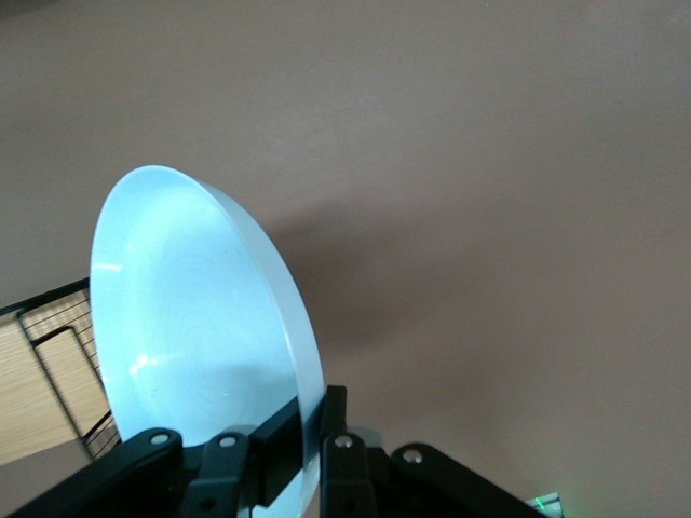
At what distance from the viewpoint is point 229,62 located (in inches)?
21.02

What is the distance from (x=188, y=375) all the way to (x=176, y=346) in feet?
0.056

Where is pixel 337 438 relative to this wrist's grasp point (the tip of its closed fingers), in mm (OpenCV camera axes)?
(8, -9, -45)

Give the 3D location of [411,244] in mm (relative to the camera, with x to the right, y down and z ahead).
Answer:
(89, -23, 586)

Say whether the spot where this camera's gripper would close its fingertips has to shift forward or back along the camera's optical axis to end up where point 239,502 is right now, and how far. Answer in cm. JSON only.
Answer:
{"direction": "back", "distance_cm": 7.6}

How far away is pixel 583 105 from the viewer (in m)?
0.558

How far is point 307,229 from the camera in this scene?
0.577 meters

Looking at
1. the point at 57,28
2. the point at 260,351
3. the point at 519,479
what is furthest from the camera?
the point at 519,479

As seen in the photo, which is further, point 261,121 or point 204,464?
point 261,121

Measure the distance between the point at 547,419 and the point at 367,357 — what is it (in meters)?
0.302

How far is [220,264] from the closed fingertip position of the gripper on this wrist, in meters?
0.086

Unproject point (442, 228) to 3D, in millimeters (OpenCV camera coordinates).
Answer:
(131, -45, 583)

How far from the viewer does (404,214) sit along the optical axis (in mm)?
577

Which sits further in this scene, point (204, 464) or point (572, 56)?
point (572, 56)

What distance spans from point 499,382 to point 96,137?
66.5cm

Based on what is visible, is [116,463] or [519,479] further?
[519,479]

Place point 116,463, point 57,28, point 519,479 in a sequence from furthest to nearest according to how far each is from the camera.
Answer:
point 519,479 → point 57,28 → point 116,463

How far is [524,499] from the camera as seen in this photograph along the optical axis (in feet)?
2.235

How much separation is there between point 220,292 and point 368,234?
1.279 feet

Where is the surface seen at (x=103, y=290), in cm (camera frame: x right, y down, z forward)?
(-14.1, 1.7, 23.8)

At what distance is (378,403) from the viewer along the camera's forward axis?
0.631 m

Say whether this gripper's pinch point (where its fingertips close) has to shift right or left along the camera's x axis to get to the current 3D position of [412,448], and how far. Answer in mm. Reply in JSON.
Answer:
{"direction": "right", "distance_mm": 28}

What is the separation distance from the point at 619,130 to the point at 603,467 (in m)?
0.523

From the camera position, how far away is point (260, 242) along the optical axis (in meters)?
0.173

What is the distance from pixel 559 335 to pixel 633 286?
0.417 ft

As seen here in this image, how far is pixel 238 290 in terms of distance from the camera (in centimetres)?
19.9

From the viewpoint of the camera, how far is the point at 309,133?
1.813 ft
